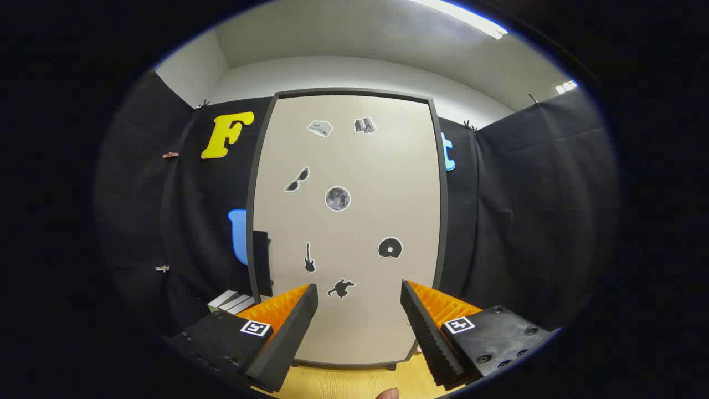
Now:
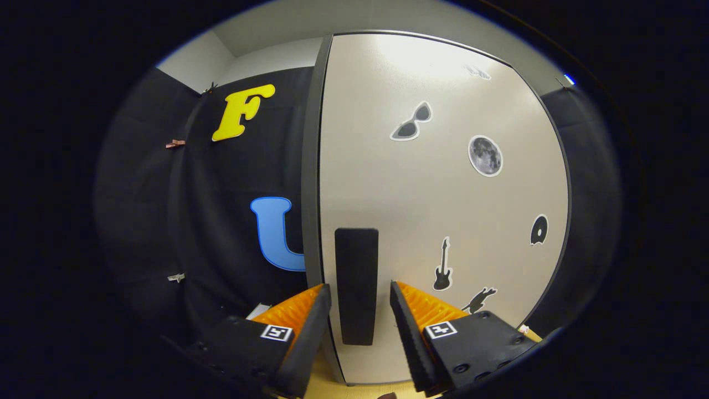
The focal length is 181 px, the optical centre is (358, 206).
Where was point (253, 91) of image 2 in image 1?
[236, 117]
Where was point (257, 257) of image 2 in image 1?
[230, 257]
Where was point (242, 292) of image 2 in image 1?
[216, 286]
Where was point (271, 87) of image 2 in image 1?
[251, 115]
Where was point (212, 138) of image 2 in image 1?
[202, 156]
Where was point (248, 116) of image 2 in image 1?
[231, 140]
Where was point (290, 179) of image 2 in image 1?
hidden
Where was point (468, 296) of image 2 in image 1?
[330, 281]
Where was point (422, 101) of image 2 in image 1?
[305, 168]
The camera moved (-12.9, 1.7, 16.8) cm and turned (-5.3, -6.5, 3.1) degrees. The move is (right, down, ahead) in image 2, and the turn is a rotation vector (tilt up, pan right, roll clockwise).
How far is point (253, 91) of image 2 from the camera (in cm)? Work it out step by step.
Match in image 1: (236, 117)
Lens distortion: too large to triangulate
Depth: about 59.7 cm
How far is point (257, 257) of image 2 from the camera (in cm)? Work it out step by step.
Match in image 1: (230, 257)
Lens distortion: too large to triangulate
Depth: about 56.0 cm
